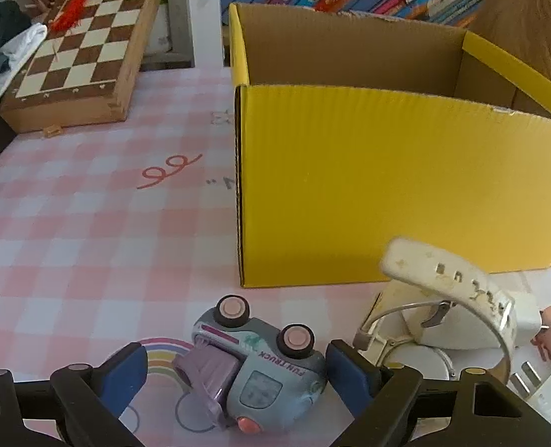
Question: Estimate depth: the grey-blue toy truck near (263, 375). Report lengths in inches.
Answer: 5.1

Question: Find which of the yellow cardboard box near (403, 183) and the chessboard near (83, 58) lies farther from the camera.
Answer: chessboard

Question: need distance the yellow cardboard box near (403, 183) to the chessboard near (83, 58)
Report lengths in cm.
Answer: 34.6

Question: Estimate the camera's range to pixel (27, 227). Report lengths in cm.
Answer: 23.3

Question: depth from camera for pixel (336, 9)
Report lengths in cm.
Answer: 49.0

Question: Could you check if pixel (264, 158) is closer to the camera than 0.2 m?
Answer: yes

